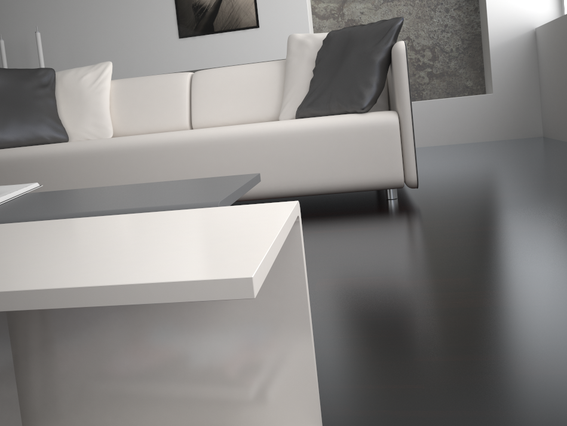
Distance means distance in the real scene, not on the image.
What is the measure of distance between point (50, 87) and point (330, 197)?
5.33 ft

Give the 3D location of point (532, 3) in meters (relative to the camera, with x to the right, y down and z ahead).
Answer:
(1.99, -1.66, 4.03)

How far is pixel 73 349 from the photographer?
2.38ft

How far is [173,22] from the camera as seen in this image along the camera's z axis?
15.0 feet

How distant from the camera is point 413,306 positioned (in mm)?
1116

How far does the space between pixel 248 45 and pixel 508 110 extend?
7.38 feet

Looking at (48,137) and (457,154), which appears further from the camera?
(457,154)

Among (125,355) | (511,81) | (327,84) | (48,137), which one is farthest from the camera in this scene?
(511,81)

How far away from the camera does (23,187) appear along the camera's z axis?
3.53 ft

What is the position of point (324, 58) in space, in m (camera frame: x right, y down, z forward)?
(0.20, -0.75, 2.49)

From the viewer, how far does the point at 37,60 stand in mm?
4863

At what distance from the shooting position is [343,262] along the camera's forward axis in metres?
1.46

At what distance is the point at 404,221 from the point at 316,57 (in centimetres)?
109

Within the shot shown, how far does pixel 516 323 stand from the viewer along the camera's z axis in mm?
987

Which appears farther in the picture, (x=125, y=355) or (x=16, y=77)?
(x=16, y=77)

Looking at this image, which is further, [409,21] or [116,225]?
[409,21]

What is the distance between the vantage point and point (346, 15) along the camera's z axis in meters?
4.55

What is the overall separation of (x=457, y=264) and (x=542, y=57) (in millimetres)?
3350

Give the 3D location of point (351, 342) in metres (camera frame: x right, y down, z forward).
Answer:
(0.12, 0.23, 0.98)

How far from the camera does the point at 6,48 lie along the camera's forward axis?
4.90 meters

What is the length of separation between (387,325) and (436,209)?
104 centimetres

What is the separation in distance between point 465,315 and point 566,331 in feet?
0.57

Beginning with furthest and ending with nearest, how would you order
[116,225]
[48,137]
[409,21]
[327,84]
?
[409,21], [48,137], [327,84], [116,225]
